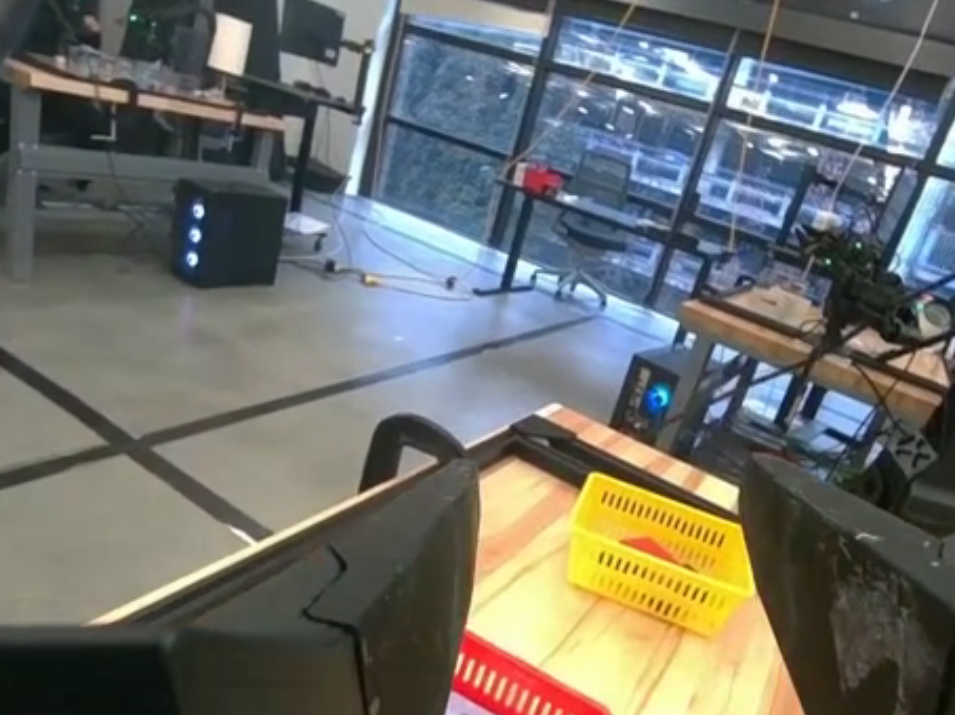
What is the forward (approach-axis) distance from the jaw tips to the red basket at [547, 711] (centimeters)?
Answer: Approx. 19.2 cm.
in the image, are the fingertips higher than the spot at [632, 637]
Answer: Yes.
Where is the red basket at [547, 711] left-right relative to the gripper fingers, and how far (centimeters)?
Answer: Approximately 1.5 cm left.
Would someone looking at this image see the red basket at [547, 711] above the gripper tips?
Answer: No.
